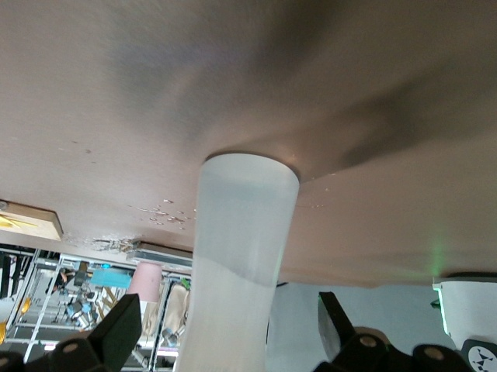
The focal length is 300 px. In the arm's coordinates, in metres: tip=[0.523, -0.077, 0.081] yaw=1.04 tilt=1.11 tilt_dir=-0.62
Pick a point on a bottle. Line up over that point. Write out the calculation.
Bottle: at (241, 263)
Going straight down, the gripper lands at: (246, 203)
Offset right in the picture ≈ 0.003 m
Offset up in the picture ≈ -0.007 m
Picture right, in the arm's axes = (cos(yaw), sin(yaw)) = (cos(1.04), sin(1.04)) = (0.506, 0.862)
Picture up, in the arm's axes = (-sin(yaw), cos(yaw)) = (-0.862, 0.506)
Move = offset right * picture right + offset up * picture up = 0.003 * (0.506, 0.862) + (-0.007) * (-0.862, 0.506) = (0.008, -0.001) m
New position = tip + move = (0.523, -0.077) + (0.008, -0.001) = (0.531, -0.078) m
Length of the move = sqrt(0.008^2 + (-0.001)^2) = 0.008 m
Lined up to begin with (within 0.02 m)? 0.008 < 0.02, so yes
